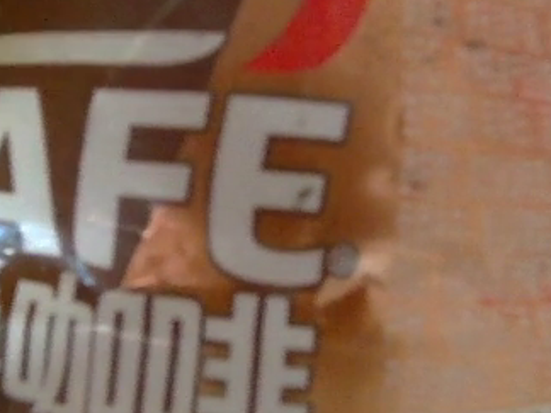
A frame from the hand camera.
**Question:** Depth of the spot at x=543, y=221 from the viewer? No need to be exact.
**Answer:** 6 centimeters

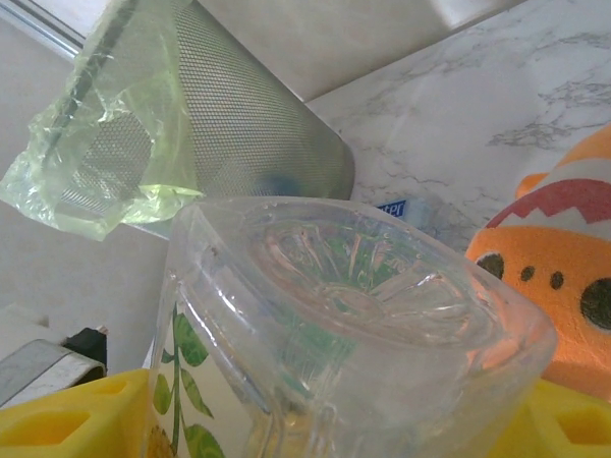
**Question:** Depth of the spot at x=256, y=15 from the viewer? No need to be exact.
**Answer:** 53 centimeters

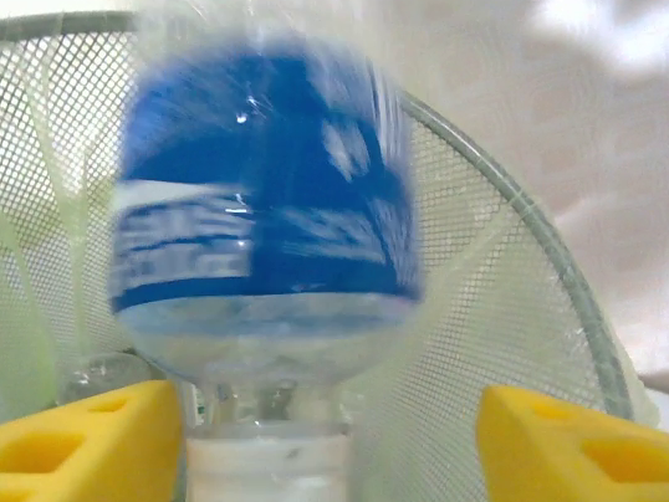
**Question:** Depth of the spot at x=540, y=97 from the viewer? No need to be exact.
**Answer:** 31 centimeters

